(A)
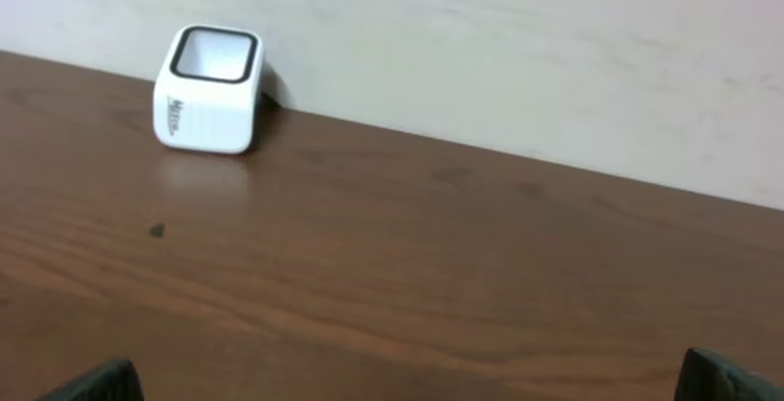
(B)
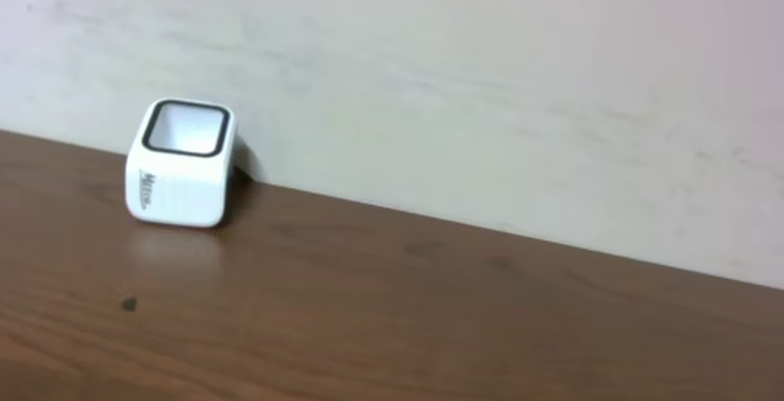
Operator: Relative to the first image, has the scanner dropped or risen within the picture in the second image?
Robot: Dropped.
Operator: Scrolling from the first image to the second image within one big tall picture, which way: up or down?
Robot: Up.
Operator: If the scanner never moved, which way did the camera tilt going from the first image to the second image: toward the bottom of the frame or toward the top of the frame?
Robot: Toward the top of the frame.
